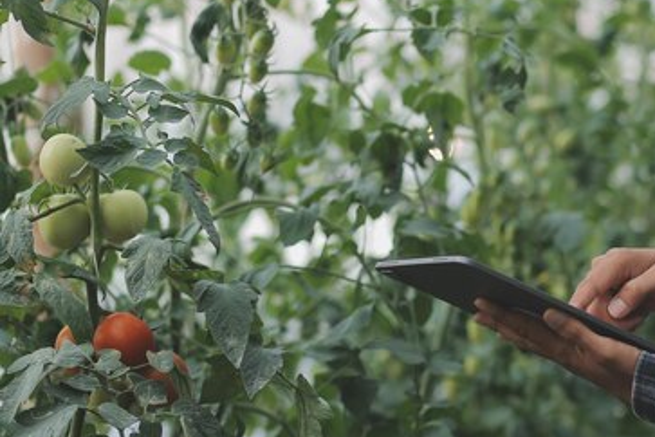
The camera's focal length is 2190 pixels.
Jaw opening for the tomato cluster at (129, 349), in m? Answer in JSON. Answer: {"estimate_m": 0.11}
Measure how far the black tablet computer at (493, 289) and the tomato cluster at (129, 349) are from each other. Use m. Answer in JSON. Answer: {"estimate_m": 0.34}
